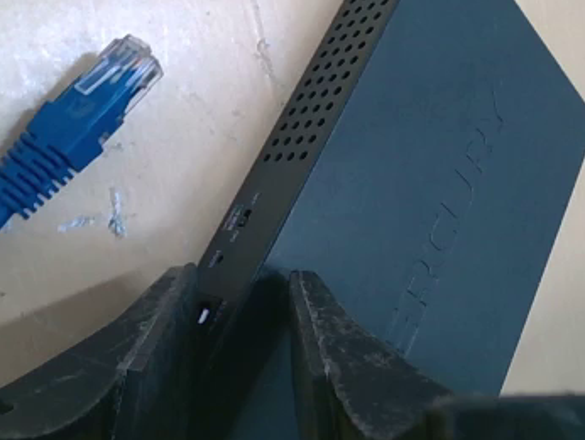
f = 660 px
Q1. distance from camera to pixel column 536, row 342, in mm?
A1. Approximately 258 millimetres.

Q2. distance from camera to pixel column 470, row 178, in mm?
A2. Approximately 189 millimetres.

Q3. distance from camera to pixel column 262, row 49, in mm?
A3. Approximately 174 millimetres.

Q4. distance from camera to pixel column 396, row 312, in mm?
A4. Approximately 172 millimetres.

